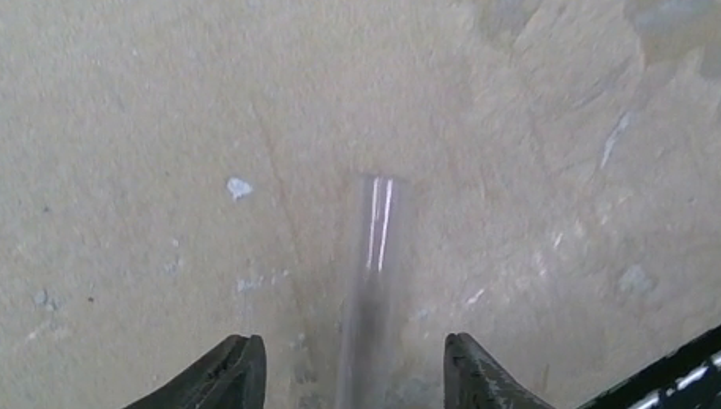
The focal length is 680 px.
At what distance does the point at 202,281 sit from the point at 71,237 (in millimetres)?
33

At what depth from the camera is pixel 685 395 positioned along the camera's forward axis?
18.2cm

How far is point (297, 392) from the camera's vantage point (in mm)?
175

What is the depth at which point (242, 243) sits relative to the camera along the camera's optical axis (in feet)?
0.562

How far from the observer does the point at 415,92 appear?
17.3cm

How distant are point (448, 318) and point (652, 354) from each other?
59 millimetres

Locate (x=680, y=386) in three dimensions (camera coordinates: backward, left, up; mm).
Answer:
(-182, -89, -50)

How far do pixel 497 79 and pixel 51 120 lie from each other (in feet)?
0.361

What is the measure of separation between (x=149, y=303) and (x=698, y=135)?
5.92 inches

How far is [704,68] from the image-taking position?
0.179 m

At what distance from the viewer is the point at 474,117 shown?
0.174 meters

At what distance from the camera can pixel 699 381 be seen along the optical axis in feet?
0.599

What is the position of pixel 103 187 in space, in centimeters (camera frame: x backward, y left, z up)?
(-16.7, 6.2, 0.4)

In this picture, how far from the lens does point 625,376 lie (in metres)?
0.182

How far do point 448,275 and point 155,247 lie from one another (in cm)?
7.4

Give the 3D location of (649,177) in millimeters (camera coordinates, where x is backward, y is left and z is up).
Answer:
(-180, -78, 7)

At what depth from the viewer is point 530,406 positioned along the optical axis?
99mm

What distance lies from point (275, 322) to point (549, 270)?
73 millimetres
